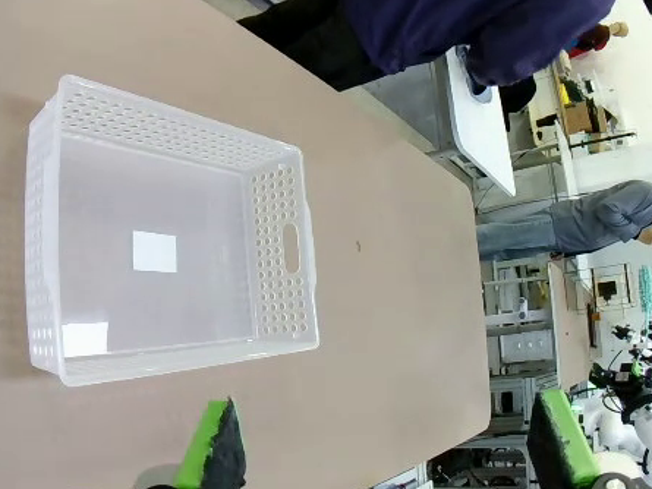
distant one of the basket near <270, 201>, the spot at pixel <59, 398>: the basket near <270, 201>
the spot at pixel <50, 215> observed depth: 0.319 metres
distance from camera to the spot at pixel <304, 114>: 0.704 metres
